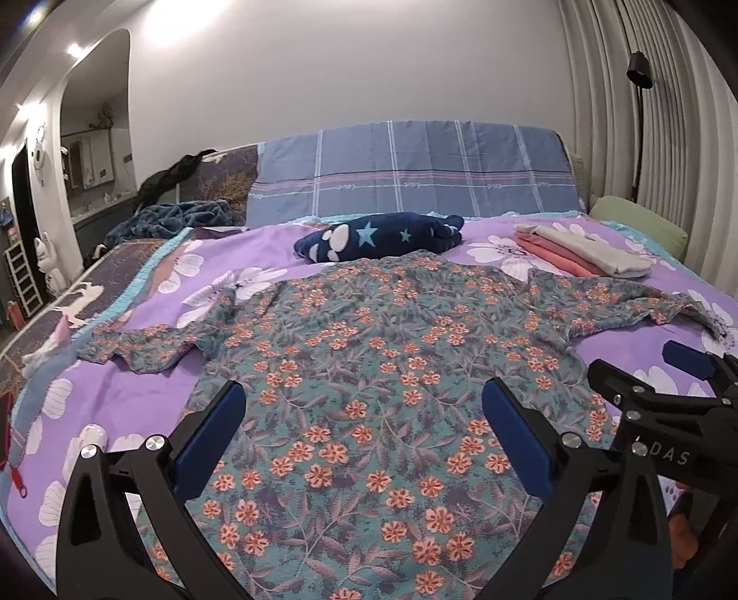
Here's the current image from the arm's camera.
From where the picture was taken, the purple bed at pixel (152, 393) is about 278 mm away.
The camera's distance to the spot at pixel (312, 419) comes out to 229 mm.
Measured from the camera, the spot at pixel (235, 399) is 100 mm away.
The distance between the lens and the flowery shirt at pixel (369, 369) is 281 mm.
